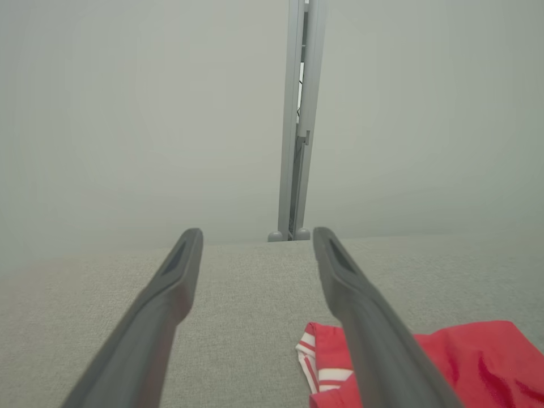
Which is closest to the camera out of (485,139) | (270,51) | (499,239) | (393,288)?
(393,288)

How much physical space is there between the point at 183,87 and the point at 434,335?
0.62 m

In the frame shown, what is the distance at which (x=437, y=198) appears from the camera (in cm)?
78.9

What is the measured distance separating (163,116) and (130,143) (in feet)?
0.34

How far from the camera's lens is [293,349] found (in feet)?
0.83

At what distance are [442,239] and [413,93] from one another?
37.6 cm

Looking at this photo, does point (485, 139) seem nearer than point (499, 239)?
No

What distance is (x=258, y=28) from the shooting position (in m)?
0.58

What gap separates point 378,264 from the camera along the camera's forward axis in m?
0.40

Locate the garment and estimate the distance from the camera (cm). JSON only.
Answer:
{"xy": [472, 363], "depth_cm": 20.3}

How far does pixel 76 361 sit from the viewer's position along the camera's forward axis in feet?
0.77

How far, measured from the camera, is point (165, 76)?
59.2 centimetres

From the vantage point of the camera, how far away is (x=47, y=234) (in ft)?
2.23

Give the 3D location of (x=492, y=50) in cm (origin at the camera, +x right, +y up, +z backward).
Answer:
(52.2, 36.3, -66.0)

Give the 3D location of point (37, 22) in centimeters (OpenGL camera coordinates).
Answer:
(-46.7, 36.3, -52.4)

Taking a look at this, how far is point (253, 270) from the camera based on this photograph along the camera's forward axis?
1.231ft

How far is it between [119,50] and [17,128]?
0.29 m

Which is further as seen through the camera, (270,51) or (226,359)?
(270,51)
